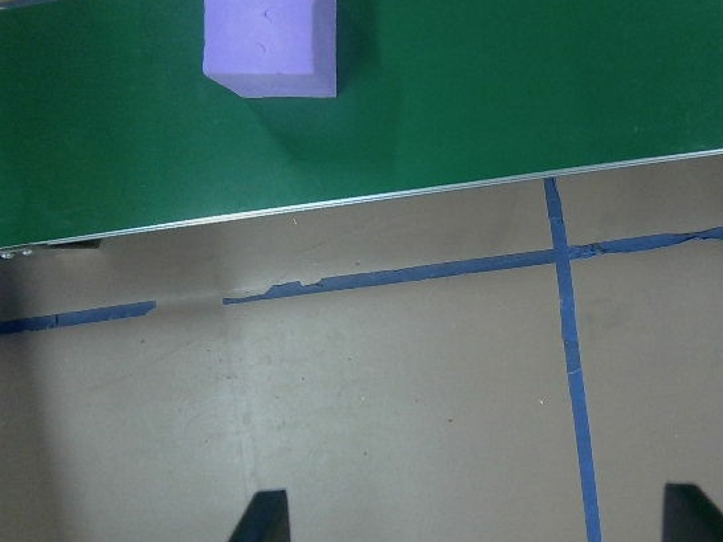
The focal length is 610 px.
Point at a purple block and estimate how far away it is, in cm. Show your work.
Location: (269, 20)
Edges: (205, 29), (334, 29)
Apparent span = 334 - 205 = 129 px
Physical span ≈ 7.0 cm
Depth = focal length · physical span / apparent span = 610 · 7.0 / 129 = 33.1 cm
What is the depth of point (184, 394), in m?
0.461
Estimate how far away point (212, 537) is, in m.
0.462
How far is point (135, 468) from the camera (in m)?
0.464
